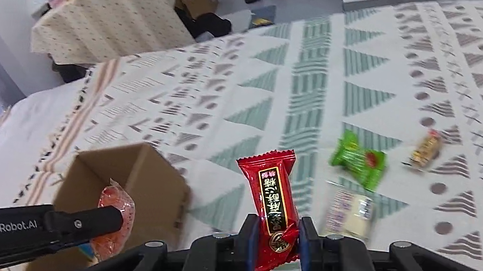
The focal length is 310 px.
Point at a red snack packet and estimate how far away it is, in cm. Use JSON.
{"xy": [273, 194], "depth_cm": 13.8}
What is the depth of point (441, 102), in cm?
35.9
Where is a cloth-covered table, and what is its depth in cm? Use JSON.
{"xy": [113, 6], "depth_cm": 79.4}
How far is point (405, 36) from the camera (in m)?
0.46
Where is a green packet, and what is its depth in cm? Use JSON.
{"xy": [357, 159], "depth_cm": 31.7}
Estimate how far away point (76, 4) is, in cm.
72.4
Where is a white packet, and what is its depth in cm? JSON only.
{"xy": [349, 211], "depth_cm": 27.5}
